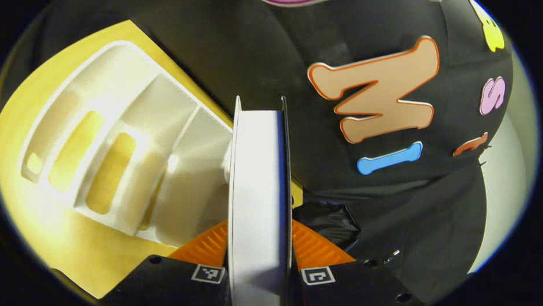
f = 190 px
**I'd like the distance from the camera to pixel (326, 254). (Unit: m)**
0.086 m

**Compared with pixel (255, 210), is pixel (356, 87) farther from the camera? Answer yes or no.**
yes

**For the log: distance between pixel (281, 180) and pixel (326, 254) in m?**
0.059 m

